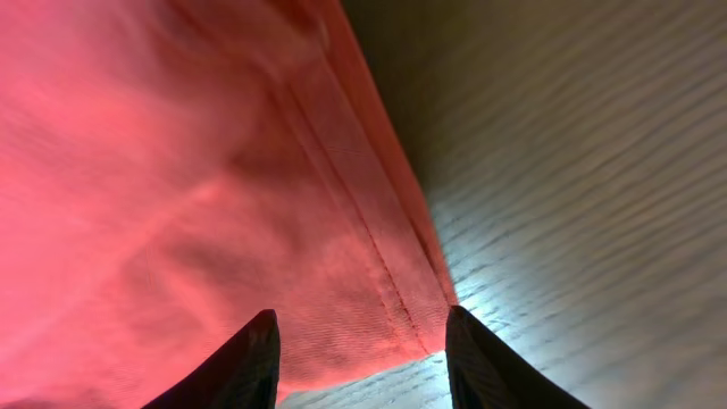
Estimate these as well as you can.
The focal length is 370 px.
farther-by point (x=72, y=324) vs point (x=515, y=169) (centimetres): 2.9
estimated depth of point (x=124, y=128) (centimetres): 10.9
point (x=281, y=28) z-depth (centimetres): 9.6
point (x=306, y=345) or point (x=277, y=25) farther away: point (x=306, y=345)
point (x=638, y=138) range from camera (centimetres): 10.4
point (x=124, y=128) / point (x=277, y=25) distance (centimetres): 5.6
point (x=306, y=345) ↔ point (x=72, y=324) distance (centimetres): 9.0
